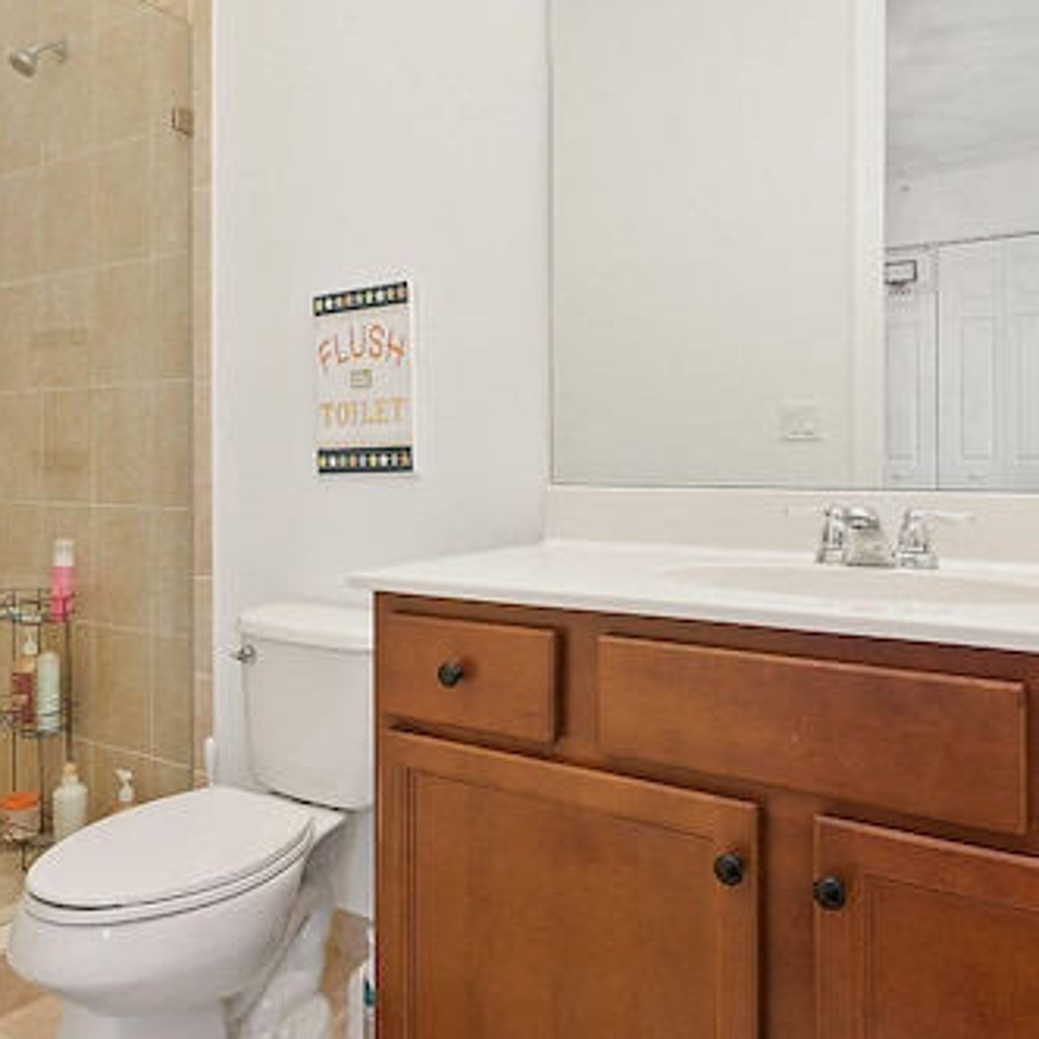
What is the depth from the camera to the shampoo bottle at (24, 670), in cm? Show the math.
Opposite edges: (26, 627), (24, 724)
Real span parallel to the image plane: about 21.2 cm
Apparent span = sqrt((26 - 24)^2 + (724 - 627)^2) = 97 px
Focal length: about 940 px
Depth = focal length * real span / apparent span = 940 * 21.2 / 97 = 205.4 cm
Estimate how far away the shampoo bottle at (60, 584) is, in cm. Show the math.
Opposite edges: (63, 537), (61, 621)
Real span parallel to the image plane: about 18.6 cm
Apparent span = sqrt((63 - 61)^2 + (621 - 537)^2) = 84 px
Depth = focal length * real span / apparent span = 940 * 18.6 / 84 = 208.1 cm
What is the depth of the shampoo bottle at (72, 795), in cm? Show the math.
Opposite edges: (68, 759), (68, 837)
Real span parallel to the image plane: about 16.8 cm
Apparent span = 837 - 759 = 78 px
Depth = focal length * real span / apparent span = 940 * 16.8 / 78 = 202.5 cm
